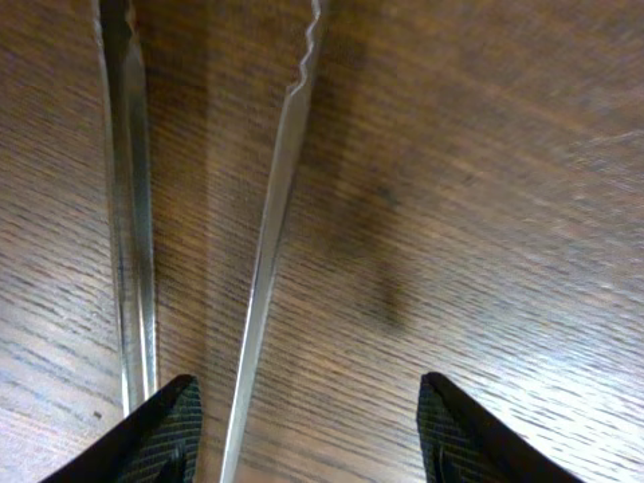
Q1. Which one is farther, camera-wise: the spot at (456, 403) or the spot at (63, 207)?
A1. spot at (63, 207)

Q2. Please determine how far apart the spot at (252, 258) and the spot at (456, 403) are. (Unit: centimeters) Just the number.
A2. 5.5

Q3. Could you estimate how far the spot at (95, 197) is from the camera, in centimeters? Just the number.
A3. 10.3

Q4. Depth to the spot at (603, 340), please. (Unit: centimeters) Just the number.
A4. 10.5

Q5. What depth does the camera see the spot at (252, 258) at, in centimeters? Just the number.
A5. 10.5

